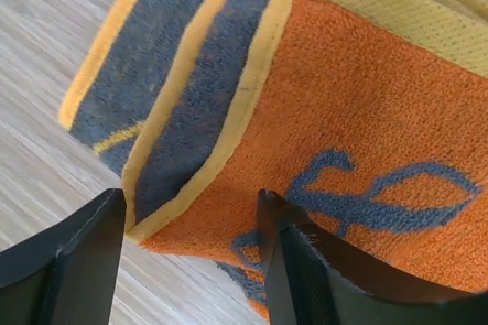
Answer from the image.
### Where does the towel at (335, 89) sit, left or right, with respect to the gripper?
right

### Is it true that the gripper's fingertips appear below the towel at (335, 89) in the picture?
yes

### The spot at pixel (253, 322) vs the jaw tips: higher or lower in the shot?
lower

